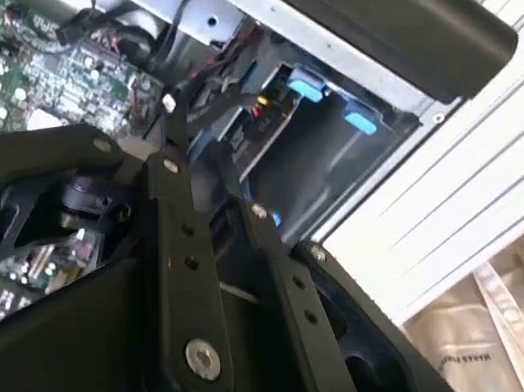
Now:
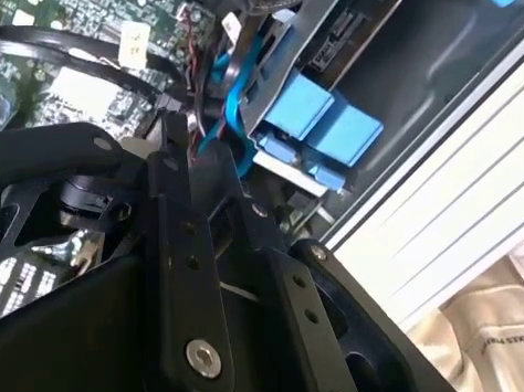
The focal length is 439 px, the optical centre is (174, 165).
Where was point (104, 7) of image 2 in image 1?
[63, 76]
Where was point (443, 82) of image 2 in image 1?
[338, 178]
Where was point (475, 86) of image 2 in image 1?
[351, 196]
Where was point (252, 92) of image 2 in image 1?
hidden
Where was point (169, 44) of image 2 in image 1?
[124, 108]
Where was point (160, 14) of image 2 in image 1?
[114, 83]
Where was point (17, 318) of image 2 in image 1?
on the gripper
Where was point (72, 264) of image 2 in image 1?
[46, 290]
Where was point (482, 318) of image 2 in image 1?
[443, 336]
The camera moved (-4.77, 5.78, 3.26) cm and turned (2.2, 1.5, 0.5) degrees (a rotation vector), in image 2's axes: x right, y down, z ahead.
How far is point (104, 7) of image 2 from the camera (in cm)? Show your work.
Match in image 1: (63, 76)
Lens distortion: small
Corrected for the turn = (63, 76) rotated by (-2.2, -1.5, -0.5) degrees = (51, 94)
Parallax in y = 94 - 7 = 87 px
Pixels from centre = 94 - 165 = -71 px
Depth = (focal length × move down - pixels from centre × move ahead) / parallax = (439 × 5.78 - (-71) × 3.26) / 87 = (2537.42 - (-231.46)) / 87 = 2768.88 / 87 = 31.8 cm
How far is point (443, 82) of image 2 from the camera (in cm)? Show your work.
Match in image 1: (338, 178)
Lens distortion: small
Corrected for the turn = (338, 178) rotated by (-2.2, -1.5, -0.5) degrees = (325, 193)
Parallax in x = 325 - 443 = -118 px
Pixels from centre = 325 - 174 = 151 px
Depth = (focal length × move right - pixels from centre × move ahead) / parallax = (439 × (-4.77) - 151 × 3.26) / (-118) = (-2094.03 - 492.26) / (-118) = -2586.29 / (-118) = 21.9 cm
